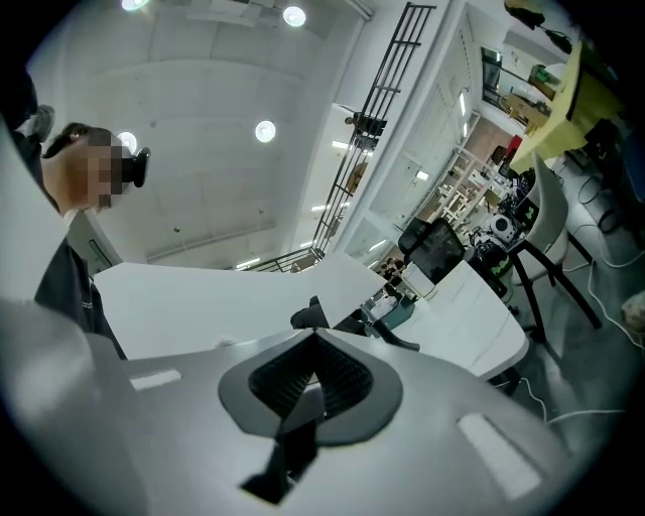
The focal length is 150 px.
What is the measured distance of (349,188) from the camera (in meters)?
3.585

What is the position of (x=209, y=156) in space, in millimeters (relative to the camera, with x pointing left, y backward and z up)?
(2603, -2745, 2329)

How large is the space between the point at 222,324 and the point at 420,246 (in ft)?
7.088

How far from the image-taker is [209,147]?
2598mm

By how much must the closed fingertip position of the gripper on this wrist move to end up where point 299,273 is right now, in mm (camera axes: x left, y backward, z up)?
(358, -2644, -276)

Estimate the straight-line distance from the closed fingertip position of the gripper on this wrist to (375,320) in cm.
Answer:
33.0

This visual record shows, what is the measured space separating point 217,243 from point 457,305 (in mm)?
5350

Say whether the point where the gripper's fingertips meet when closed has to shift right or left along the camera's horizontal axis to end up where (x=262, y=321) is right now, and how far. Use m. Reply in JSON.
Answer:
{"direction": "left", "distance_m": 0.705}

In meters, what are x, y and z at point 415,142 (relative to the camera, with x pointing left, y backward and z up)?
(-1.886, -2.301, 2.226)

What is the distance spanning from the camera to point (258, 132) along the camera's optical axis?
2.768 metres

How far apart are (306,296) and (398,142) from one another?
3.168 m

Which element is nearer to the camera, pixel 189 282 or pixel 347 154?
pixel 189 282

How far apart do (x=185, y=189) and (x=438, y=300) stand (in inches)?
189.05

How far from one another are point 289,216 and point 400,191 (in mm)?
3766

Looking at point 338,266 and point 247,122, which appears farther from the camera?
point 247,122

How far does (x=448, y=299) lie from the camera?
0.389 metres

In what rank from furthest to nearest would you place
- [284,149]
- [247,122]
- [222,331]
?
[284,149] > [247,122] > [222,331]

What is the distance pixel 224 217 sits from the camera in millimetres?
4072

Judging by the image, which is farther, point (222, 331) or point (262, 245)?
point (262, 245)

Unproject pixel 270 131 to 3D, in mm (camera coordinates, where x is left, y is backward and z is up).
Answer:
(1129, -2844, 2850)

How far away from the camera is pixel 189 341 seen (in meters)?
1.172

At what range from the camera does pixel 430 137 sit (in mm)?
2357

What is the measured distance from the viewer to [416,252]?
3.679ft

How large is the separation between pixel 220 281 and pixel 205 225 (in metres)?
3.021

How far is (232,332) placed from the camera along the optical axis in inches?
58.66

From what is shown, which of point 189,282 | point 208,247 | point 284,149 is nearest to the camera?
point 189,282

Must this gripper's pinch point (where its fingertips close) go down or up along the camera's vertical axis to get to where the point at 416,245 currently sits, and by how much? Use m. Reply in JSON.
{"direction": "up", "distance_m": 0.135}
